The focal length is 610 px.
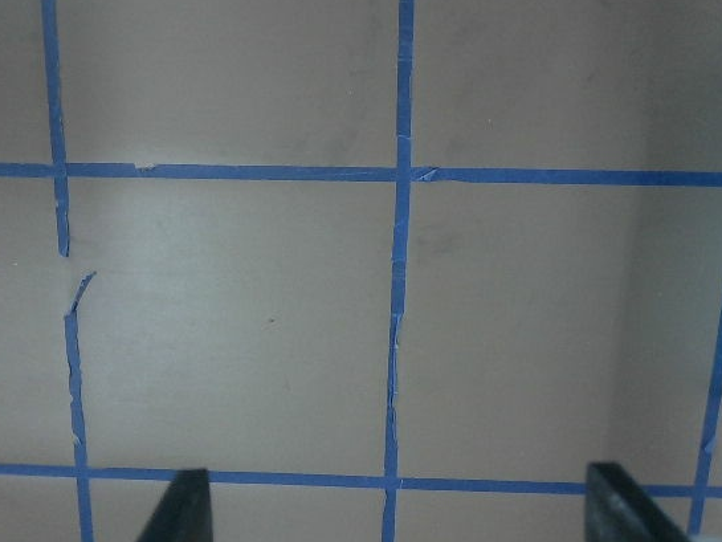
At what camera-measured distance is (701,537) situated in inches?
19.44

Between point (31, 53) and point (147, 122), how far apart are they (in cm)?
9.2

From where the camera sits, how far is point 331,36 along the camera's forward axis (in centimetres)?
41.1

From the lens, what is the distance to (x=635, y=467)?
48.1cm

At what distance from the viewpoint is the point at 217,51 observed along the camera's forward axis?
1.361 feet

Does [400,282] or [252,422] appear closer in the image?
[400,282]

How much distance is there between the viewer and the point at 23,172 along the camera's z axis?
43.8 centimetres

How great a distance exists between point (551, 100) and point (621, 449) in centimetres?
27.1

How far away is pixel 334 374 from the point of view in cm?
46.9

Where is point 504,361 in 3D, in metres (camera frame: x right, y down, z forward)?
(0.107, 0.068, 0.463)

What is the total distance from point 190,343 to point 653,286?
1.134 feet

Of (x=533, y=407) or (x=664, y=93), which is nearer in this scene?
(x=664, y=93)

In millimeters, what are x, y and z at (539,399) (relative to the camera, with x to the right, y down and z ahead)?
(136, 98, 470)

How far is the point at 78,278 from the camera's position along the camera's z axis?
0.46 m

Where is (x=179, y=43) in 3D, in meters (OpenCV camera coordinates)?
(-0.125, -0.156, 0.414)

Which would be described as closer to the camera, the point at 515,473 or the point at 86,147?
the point at 86,147

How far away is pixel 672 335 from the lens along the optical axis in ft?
1.50

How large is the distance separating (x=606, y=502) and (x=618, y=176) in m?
0.34

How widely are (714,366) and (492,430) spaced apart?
0.17 meters

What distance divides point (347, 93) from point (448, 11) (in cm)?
8.6

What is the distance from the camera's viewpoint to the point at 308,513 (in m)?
0.50
